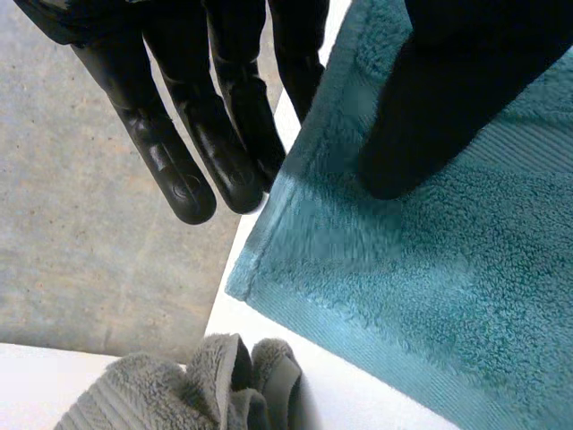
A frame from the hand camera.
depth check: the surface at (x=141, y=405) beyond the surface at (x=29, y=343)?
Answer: No
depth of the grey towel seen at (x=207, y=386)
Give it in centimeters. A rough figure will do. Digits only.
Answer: 18
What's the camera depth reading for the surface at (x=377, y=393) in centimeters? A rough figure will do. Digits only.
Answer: 17
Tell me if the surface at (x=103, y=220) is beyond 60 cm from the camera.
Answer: No
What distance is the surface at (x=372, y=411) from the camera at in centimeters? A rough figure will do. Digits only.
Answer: 17
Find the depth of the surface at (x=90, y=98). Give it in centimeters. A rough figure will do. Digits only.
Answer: 44
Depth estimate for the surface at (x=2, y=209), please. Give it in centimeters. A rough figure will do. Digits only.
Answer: 44
